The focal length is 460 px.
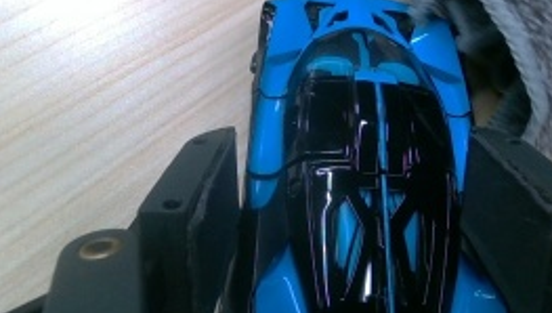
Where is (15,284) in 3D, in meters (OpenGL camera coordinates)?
(-0.065, -0.032, -0.120)

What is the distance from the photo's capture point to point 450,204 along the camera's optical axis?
0.101 meters

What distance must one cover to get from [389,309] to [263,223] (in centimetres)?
3.0

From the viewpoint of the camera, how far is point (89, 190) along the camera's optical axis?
13.4cm

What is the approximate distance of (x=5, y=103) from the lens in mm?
148

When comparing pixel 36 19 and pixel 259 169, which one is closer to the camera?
pixel 259 169

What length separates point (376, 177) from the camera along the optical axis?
102mm

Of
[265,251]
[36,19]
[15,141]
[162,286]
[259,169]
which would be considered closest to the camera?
[162,286]

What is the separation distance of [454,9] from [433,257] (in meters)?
0.091

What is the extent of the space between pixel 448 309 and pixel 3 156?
128 mm

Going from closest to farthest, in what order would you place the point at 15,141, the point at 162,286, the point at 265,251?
1. the point at 162,286
2. the point at 265,251
3. the point at 15,141

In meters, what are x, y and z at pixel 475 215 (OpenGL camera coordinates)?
(0.038, -0.011, -0.085)

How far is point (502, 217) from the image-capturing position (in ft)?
0.249

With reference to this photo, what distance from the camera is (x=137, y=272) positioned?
0.200ft

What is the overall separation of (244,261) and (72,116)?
0.291 feet

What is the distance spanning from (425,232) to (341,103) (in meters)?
0.037

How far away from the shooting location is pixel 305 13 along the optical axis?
0.480 feet

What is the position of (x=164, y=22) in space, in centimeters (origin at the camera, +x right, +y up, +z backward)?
(-4.1, 5.1, -17.2)

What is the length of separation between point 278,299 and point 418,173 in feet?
0.139

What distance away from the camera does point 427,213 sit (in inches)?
3.77

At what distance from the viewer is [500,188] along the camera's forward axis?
2.98 inches

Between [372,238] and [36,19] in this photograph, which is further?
[36,19]
